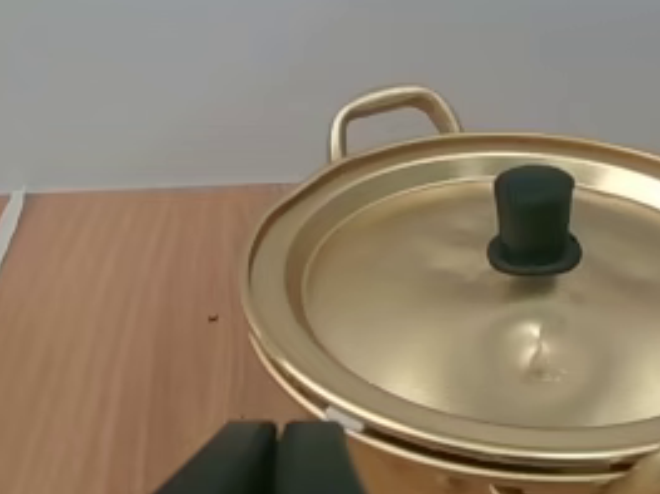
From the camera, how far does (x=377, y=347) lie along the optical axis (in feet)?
0.867

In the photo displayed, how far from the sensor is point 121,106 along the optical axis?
478 millimetres

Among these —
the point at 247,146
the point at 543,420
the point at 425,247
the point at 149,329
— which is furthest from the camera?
the point at 247,146

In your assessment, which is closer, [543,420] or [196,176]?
[543,420]

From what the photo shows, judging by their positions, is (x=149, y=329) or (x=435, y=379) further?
(x=149, y=329)

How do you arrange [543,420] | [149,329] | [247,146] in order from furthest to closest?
1. [247,146]
2. [149,329]
3. [543,420]

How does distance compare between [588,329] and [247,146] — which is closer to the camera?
[588,329]

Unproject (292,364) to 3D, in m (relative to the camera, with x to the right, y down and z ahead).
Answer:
(-0.009, 0.030, 0.253)

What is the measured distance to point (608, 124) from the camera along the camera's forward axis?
483 millimetres

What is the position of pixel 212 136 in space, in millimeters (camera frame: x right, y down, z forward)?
(-58, -55, 487)

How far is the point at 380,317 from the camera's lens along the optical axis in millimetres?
275

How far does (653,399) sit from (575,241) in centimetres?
6.2

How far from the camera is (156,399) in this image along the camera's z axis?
1.179 ft

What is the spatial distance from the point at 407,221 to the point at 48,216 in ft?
0.755

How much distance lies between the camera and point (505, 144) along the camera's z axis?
0.355 m

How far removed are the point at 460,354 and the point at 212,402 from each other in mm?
129

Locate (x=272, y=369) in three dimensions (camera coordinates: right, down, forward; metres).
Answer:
(-0.015, 0.032, 0.261)

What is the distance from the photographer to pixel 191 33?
18.05 inches

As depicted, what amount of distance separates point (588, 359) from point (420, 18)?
24.7 centimetres

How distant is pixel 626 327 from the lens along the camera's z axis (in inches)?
10.17

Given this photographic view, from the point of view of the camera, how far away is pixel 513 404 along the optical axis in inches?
9.49

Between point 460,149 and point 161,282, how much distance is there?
149 mm

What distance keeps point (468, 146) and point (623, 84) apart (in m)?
0.157
